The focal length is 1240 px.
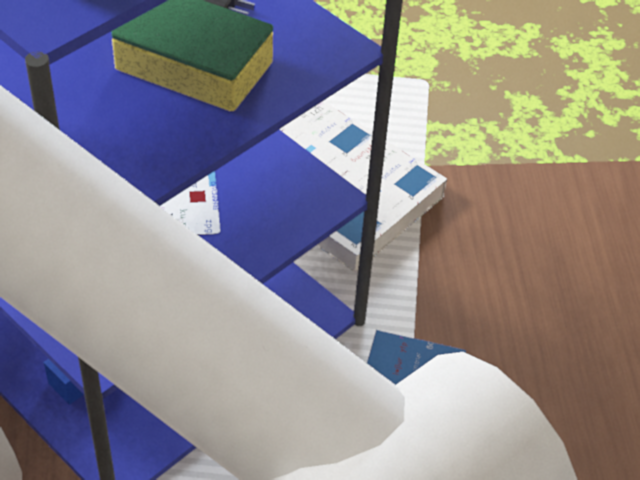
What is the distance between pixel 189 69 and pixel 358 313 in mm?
409

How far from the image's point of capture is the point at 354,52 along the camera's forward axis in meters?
1.016

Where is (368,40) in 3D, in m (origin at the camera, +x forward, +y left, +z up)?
(1.027, -0.040, 0.165)

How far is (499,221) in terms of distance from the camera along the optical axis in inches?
54.96

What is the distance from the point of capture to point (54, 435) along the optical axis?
117.8cm

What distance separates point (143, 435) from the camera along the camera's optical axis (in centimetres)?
118.3

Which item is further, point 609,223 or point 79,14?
point 609,223

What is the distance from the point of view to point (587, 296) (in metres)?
1.330

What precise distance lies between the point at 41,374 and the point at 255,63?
43.4cm

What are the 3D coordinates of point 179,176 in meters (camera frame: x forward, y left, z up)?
(0.916, 0.103, 0.047)

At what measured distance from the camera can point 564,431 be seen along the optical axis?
1.218 metres

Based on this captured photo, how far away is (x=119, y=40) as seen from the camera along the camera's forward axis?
96.1 cm

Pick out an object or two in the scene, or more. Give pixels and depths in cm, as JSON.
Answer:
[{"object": "sponge", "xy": [196, 50], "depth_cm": 95.1}]

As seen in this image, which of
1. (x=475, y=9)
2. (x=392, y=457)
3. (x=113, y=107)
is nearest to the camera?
(x=392, y=457)

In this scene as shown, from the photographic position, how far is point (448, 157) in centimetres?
266.6

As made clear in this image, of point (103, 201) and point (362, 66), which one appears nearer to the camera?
point (103, 201)

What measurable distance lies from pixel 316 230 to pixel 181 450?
248 mm

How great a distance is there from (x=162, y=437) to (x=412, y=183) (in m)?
0.411
